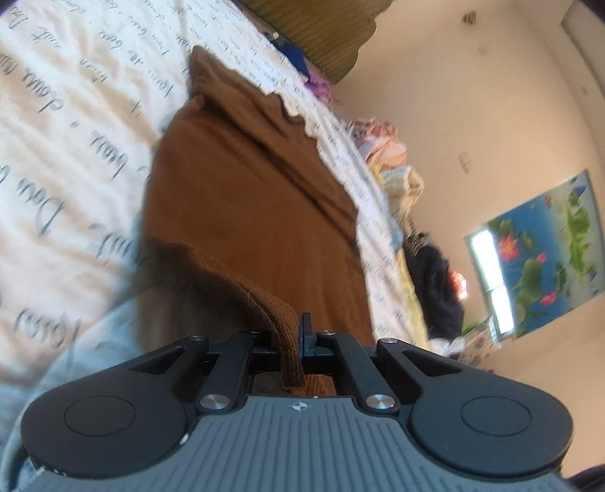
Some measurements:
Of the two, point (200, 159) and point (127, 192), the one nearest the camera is point (127, 192).
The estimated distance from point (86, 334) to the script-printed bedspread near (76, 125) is 13.5 cm.
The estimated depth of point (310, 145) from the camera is 54.9 cm.
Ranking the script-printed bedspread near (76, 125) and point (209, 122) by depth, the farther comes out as point (209, 122).
